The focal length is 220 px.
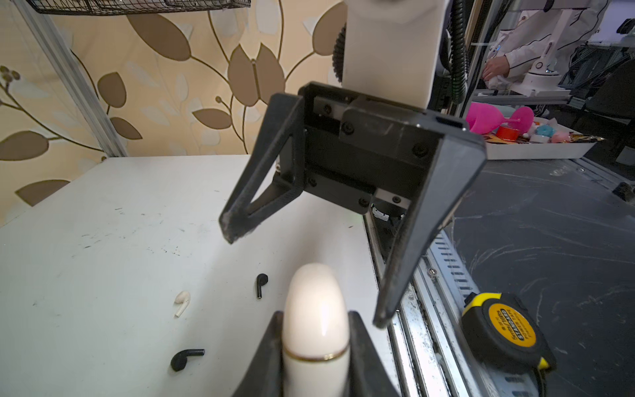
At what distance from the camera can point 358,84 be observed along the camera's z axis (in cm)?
13.4

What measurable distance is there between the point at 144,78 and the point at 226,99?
0.22m

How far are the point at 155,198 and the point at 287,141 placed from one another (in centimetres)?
48.9

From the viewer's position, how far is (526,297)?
0.952 feet

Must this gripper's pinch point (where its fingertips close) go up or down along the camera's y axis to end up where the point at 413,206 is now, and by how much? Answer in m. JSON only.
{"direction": "up", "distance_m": 0.047}

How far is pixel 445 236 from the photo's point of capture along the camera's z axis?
37.4cm

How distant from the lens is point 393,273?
8.0cm

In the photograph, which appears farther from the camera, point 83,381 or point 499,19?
point 499,19

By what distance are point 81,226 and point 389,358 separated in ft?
1.89

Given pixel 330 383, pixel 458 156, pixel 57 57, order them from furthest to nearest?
pixel 57 57 > pixel 458 156 > pixel 330 383

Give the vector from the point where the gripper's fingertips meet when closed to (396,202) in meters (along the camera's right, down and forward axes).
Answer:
(0.054, -0.048, 0.054)

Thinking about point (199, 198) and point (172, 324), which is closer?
point (172, 324)

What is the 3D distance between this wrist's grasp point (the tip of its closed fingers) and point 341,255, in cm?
26.4

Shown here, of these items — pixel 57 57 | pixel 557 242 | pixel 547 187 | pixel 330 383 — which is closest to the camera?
pixel 330 383

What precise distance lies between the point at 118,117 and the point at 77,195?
0.866 feet

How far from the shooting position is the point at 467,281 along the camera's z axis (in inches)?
12.19

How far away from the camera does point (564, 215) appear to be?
15.83 inches

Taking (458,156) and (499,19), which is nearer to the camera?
(458,156)

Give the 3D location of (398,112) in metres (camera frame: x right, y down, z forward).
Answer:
(0.043, -0.043, 0.118)

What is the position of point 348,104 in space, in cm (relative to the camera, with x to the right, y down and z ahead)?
(1.9, -5.2, 13.1)

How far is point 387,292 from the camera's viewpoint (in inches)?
3.07

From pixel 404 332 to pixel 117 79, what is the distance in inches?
33.05

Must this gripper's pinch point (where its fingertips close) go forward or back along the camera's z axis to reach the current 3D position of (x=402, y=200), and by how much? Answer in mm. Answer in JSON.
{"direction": "forward", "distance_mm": 52}

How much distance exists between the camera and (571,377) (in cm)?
22.6

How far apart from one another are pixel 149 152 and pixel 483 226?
0.91m

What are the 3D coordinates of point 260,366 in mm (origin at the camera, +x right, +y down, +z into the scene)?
(-16, 44, 61)

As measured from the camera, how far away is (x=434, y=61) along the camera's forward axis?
0.350 feet
